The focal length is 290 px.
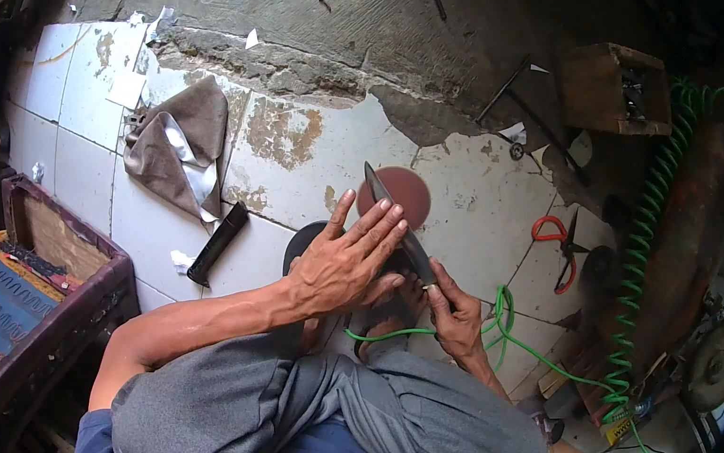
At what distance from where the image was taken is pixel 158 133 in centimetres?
40.4

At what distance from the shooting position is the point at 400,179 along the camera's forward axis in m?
0.360

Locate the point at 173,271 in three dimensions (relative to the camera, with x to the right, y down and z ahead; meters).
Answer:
(-0.412, 0.105, 0.535)

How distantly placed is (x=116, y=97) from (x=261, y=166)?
0.391 metres

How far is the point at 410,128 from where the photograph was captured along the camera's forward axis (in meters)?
0.446

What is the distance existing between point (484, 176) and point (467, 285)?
8.64 inches

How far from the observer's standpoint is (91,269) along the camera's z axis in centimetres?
51.4

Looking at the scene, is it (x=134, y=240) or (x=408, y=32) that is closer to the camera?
(x=408, y=32)

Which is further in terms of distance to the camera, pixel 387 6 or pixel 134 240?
pixel 134 240

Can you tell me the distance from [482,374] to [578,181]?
0.424 metres

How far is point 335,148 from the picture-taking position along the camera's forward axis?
1.504 ft

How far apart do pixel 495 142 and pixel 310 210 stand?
1.134ft

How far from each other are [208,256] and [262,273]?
114 millimetres

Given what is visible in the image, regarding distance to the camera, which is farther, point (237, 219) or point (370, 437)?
point (237, 219)

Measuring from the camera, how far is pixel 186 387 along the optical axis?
167 millimetres

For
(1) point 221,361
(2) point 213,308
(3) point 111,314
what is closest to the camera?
(1) point 221,361

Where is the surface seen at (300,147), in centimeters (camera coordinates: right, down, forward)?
(-9.9, -13.0, 45.7)

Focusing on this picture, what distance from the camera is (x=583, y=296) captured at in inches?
21.83

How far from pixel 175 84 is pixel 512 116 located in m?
0.620

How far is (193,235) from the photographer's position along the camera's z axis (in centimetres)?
51.1

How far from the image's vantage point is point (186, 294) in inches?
21.81

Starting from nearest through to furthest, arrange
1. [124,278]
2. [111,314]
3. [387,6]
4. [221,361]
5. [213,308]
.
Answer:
[221,361] < [213,308] < [387,6] < [111,314] < [124,278]

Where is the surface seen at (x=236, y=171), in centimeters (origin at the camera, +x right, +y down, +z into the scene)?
(-21.9, -9.6, 47.1)
